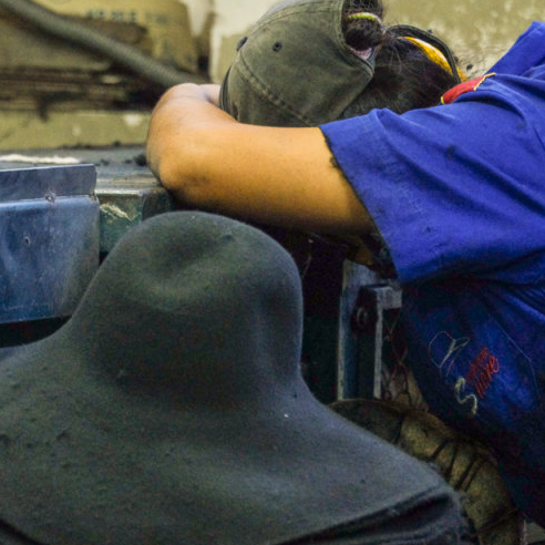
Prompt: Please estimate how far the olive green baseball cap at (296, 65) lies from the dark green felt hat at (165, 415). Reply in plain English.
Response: The estimated distance from the dark green felt hat at (165, 415) to the olive green baseball cap at (296, 65) is 1.5 feet.

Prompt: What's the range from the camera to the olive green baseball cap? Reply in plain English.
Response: The olive green baseball cap has a depth from the camera of 4.7 feet.

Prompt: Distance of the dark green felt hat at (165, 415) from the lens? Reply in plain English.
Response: Seen from the camera, the dark green felt hat at (165, 415) lies at a depth of 3.7 feet.

